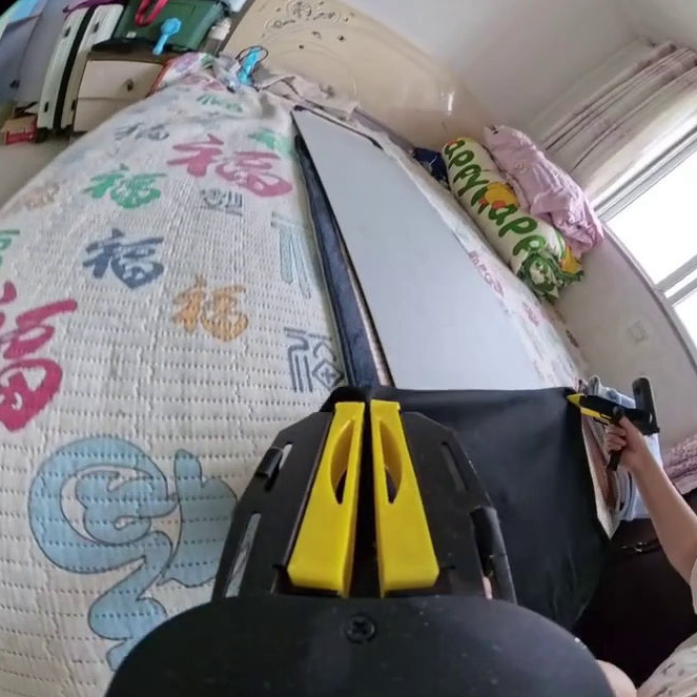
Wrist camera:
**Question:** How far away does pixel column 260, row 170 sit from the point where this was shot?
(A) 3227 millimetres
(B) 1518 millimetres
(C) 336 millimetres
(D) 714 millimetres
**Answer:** D

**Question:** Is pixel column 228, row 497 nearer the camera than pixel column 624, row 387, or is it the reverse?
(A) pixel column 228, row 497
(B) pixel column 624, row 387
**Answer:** A

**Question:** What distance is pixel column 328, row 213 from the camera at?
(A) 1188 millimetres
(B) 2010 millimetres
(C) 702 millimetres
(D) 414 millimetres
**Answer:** C

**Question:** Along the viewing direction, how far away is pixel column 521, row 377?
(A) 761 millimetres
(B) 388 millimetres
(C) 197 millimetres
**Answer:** A

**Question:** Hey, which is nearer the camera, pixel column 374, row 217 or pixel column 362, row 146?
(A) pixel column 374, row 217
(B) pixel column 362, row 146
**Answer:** A

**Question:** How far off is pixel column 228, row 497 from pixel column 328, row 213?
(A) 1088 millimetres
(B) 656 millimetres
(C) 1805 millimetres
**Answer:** B

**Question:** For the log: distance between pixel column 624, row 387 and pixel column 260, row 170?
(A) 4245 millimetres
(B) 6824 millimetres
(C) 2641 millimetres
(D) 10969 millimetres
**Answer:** C

